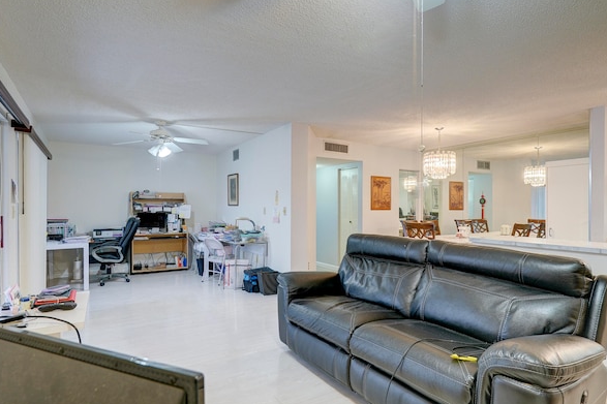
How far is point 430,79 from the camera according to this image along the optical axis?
9.95ft

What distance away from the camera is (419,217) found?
669 cm

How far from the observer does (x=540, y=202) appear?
18.8 feet

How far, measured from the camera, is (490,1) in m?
1.91

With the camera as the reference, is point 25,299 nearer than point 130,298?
Yes

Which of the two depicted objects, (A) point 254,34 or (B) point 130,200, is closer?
(A) point 254,34

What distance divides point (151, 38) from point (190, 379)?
2.47 meters

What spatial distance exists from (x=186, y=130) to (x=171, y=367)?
5.11 metres

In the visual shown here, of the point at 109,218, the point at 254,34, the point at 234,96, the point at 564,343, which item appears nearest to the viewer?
the point at 564,343

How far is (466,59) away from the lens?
263 cm

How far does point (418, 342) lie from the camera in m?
1.78

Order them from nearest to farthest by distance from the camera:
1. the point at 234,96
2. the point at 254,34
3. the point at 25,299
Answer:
the point at 25,299
the point at 254,34
the point at 234,96

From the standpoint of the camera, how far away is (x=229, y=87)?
3252mm

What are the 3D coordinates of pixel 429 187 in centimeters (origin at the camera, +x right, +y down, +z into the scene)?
(254, -29, 679)

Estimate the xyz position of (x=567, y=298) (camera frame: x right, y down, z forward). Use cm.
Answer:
(136, 50, 174)

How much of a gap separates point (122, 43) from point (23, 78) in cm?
134

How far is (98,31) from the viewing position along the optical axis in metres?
2.19

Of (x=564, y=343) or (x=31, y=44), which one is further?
(x=31, y=44)

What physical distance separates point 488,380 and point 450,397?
0.66 ft

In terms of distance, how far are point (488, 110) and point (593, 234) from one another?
1.84 m

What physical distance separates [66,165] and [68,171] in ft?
0.32

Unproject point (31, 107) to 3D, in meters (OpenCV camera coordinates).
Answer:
(-3.11, -1.08, 3.82)

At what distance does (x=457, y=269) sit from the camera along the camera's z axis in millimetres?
2286
